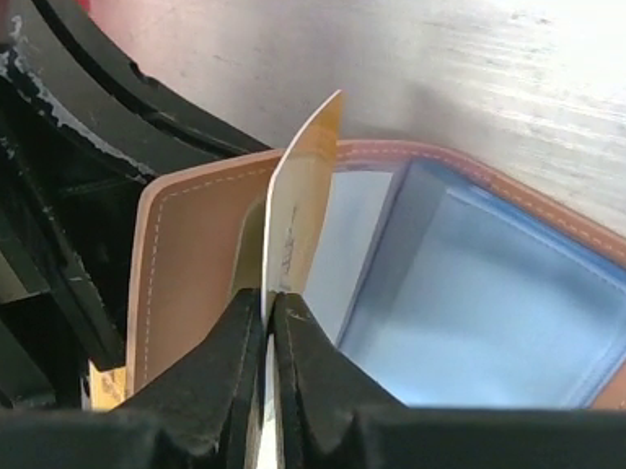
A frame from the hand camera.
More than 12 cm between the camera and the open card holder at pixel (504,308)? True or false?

True.

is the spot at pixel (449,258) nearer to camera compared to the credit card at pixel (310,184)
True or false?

False.

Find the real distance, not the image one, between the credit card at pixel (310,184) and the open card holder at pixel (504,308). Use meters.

Approx. 0.07 m.

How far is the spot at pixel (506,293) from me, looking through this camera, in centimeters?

Approx. 18 cm.

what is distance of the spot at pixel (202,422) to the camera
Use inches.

Approx. 3 in.

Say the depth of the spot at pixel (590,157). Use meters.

Approx. 0.16 m.

